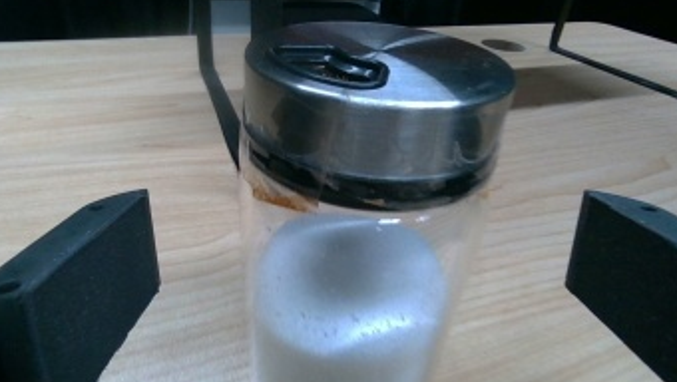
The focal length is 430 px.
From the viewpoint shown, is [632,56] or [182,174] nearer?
[182,174]

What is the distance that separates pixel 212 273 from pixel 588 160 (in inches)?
11.23

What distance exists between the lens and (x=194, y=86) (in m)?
0.387

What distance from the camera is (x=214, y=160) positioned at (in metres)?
0.286

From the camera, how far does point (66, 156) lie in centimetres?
27.2

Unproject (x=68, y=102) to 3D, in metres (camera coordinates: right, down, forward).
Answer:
(-0.221, -0.072, 0.339)

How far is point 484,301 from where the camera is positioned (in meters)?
0.204

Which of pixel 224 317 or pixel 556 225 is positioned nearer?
pixel 224 317

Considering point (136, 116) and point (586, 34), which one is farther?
point (586, 34)

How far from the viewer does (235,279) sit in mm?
201

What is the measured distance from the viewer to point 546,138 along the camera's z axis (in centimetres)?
35.7

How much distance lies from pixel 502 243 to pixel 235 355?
15.2 centimetres

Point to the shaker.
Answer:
[373, 142]

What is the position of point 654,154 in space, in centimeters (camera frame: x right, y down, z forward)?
(24.7, -2.9, 34.9)

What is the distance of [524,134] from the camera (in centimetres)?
36.0

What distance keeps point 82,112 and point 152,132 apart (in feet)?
0.229

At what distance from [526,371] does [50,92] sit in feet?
1.303

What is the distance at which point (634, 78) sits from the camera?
0.512m
